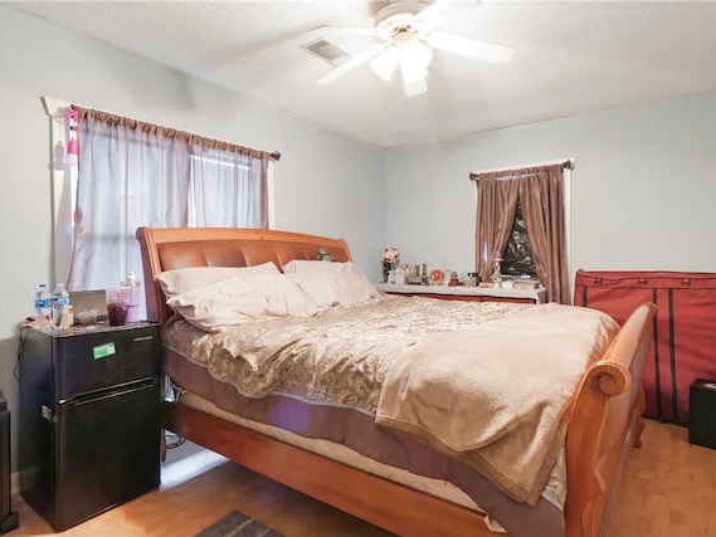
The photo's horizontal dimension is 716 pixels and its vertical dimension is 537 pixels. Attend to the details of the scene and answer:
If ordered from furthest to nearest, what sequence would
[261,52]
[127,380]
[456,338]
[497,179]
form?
[497,179], [261,52], [127,380], [456,338]

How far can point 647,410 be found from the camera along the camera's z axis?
3.10 m

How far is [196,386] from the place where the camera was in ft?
6.62

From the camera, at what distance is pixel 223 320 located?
2.05m

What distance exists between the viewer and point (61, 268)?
2224 mm

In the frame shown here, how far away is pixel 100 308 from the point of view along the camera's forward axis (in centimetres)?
233

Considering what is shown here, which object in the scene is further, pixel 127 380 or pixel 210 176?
pixel 210 176

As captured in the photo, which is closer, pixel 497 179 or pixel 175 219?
pixel 175 219

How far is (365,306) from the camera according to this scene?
2918 mm

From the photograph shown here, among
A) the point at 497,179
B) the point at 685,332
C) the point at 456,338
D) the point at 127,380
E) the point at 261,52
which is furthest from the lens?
the point at 497,179

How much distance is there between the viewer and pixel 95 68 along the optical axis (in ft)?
7.82

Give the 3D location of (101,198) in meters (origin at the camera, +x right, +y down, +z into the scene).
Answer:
(-1.49, -0.41, 2.37)

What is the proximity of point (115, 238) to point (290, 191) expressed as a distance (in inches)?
63.0

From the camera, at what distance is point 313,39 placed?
233cm

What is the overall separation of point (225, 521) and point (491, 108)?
139 inches

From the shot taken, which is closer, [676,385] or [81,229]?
[81,229]

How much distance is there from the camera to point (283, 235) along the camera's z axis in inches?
132

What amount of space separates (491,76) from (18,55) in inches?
112

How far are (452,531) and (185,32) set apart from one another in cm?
271

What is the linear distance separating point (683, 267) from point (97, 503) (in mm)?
4238

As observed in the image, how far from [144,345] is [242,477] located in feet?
2.88

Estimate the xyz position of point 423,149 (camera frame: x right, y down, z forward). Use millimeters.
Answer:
(738, -1352, 4724)

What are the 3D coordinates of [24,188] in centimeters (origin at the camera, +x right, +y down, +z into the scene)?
(-172, -42, 211)
